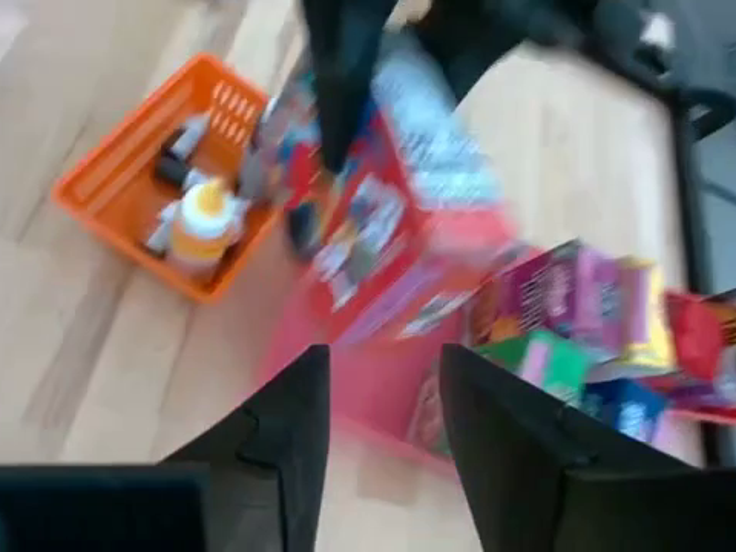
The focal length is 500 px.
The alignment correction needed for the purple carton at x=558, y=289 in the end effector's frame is 0.133m right and 0.063m down.
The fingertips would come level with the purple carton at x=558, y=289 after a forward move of 0.202m.
